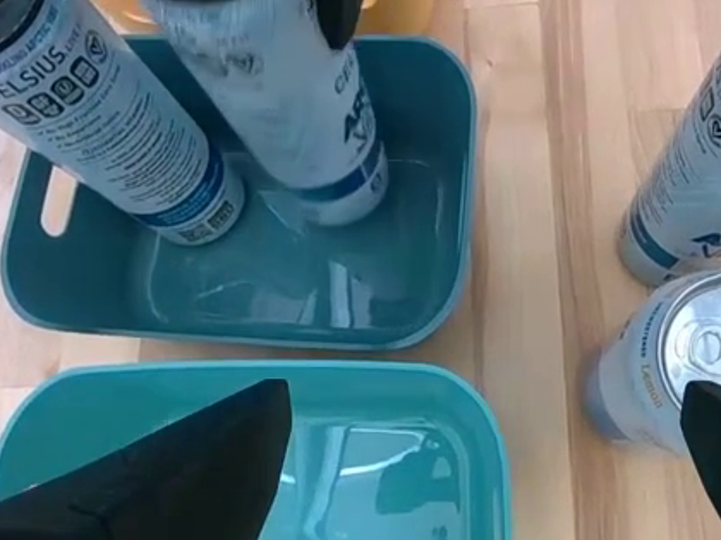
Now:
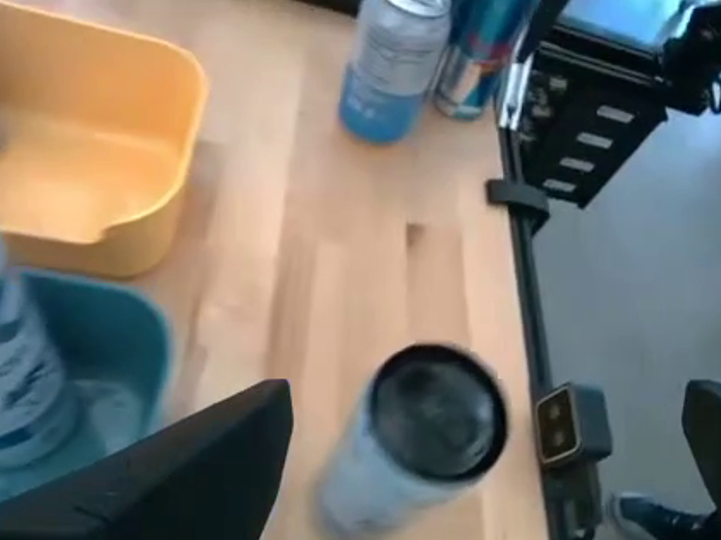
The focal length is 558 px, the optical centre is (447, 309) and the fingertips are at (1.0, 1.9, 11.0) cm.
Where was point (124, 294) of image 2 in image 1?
[416, 41]
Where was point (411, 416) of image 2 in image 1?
out of view
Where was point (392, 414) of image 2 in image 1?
out of view
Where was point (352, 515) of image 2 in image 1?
[690, 233]
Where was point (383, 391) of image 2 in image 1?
out of view
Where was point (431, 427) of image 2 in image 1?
out of view
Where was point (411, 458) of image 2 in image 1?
out of view
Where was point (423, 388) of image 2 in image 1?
out of view
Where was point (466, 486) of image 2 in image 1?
out of view
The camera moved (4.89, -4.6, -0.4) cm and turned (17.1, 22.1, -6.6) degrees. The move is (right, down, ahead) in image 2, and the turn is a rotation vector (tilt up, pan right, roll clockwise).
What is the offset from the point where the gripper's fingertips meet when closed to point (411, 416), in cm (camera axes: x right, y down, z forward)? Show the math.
Match in image 1: out of view, so can't triangulate
Depth by eye: about 19.9 cm
Right of the camera = (x - centre x) * depth / focal length = (411 - 447) * 19.9 / 558 = -1.3 cm
Down from the camera = (y - centre y) * depth / focal length = (416 - 309) * 19.9 / 558 = 3.8 cm
Offset = (right, down, depth) - fingertips = (-1.3, 3.8, 19.9) - (1.0, 1.9, 11.0) = (-2.3, 1.9, 8.9) cm
Would closing now pinch that exact spot? no
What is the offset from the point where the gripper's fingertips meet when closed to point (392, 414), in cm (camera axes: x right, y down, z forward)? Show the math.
Match in image 1: out of view, so can't triangulate
Depth by eye: about 19.8 cm
Right of the camera = (x - centre x) * depth / focal length = (392 - 447) * 19.8 / 558 = -2.0 cm
Down from the camera = (y - centre y) * depth / focal length = (414 - 309) * 19.8 / 558 = 3.7 cm
Offset = (right, down, depth) - fingertips = (-2.0, 3.7, 19.8) - (1.0, 1.9, 11.0) = (-3.0, 1.8, 8.8) cm
Would closing now pinch that exact spot? no
